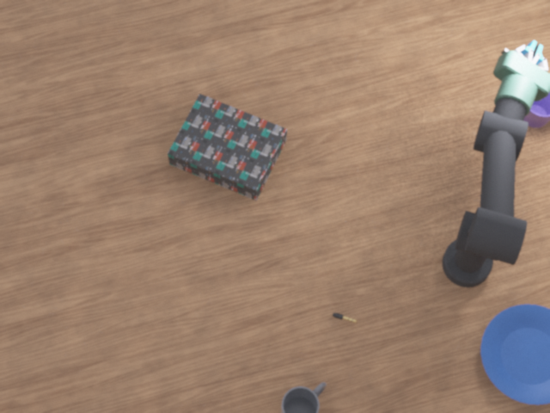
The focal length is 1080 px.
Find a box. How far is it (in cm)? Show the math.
Location: (228, 146)
Edges: (181, 127), (273, 165)
Size in pixels = √((273 − 181)² + (165 − 127)²) = 100 px
Physical size ≈ 21.9 cm
Distance from the camera = focal length × physical size / size in pixels = 1080 × 21.9 / 100 = 236.5 cm
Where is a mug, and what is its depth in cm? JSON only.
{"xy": [302, 399], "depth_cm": 219.2}
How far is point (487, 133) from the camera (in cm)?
206.1
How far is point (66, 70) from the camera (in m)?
2.480
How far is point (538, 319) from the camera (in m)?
2.253
